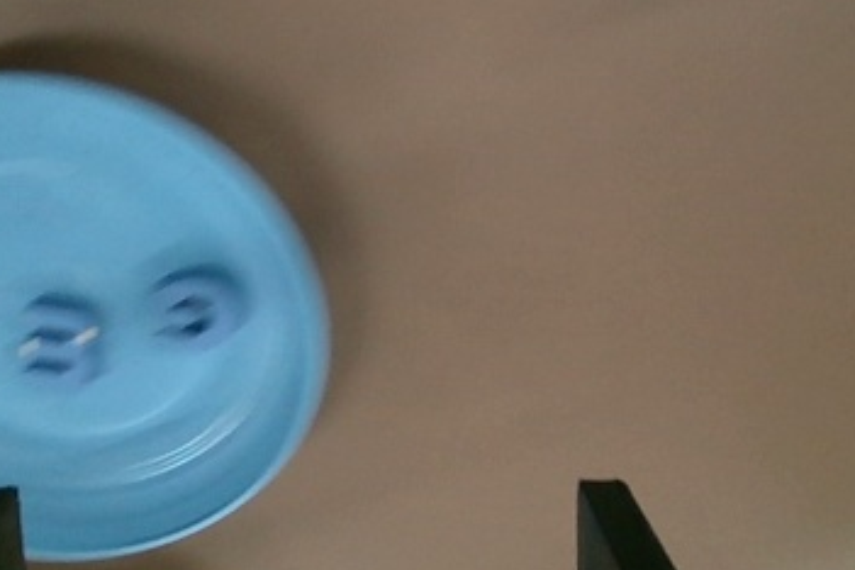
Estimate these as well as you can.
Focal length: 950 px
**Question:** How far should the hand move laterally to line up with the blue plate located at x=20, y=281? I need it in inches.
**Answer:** 4 left

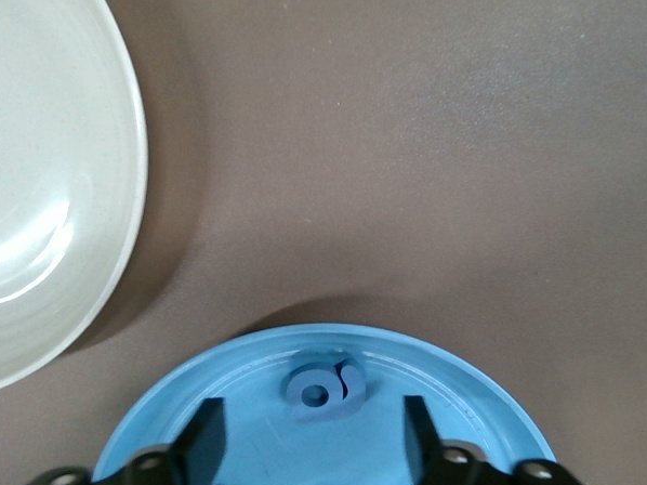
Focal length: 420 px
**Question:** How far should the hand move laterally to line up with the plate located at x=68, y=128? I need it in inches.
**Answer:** 4 left

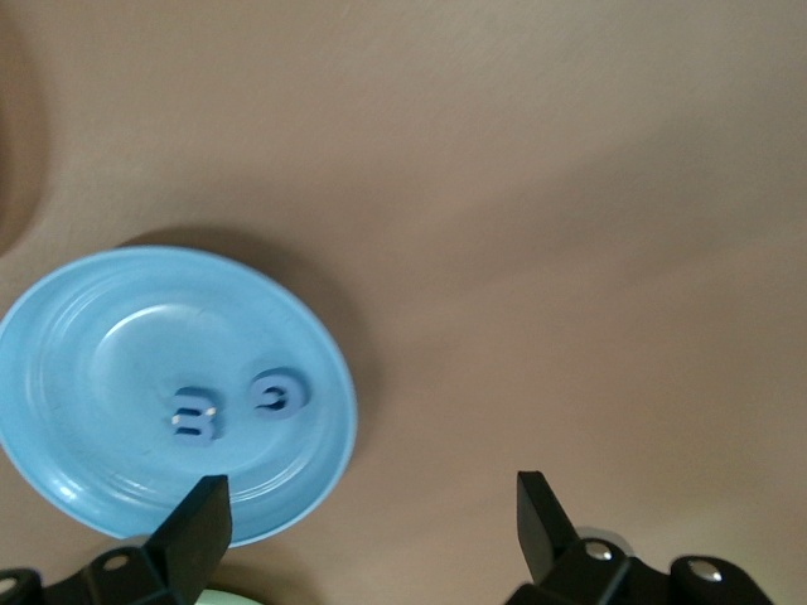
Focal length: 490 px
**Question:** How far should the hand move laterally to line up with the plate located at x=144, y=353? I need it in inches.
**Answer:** 5 left

